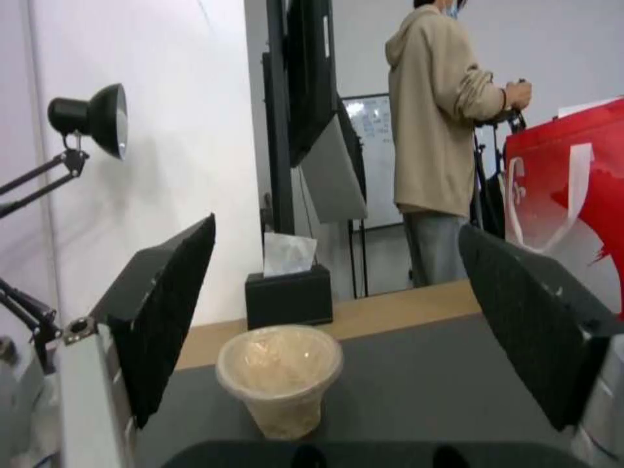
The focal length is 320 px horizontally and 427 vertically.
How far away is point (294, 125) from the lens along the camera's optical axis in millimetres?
1020

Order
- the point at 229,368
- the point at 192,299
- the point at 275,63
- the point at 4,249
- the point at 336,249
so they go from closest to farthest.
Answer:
the point at 192,299 → the point at 229,368 → the point at 4,249 → the point at 275,63 → the point at 336,249

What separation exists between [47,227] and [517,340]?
100.9cm

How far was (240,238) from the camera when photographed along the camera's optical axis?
0.88m

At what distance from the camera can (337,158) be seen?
6.185 feet

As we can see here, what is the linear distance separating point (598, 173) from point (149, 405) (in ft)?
2.09

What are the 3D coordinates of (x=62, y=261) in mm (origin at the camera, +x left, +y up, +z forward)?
(654, -51, 814)

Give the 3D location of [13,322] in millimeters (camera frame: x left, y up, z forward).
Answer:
(729, -159, 756)

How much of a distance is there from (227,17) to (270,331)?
2.255ft

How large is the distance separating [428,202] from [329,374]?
113.9 cm

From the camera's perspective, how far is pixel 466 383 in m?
0.46

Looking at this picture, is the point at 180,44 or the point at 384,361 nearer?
the point at 384,361

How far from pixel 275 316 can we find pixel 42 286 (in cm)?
60.4

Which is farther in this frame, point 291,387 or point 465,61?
point 465,61

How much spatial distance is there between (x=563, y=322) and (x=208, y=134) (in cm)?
88.5

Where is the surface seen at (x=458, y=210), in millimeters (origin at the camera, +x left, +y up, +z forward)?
(-624, 81, 1332)

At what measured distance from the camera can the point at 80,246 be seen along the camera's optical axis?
0.82 meters

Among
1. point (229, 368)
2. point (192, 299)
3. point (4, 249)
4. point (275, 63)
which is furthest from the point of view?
point (275, 63)

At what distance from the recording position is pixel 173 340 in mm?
97

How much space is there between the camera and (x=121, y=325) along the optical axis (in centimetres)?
7.5

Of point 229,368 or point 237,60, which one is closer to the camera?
point 229,368

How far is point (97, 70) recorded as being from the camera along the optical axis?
0.81m

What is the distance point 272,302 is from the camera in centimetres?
71.9
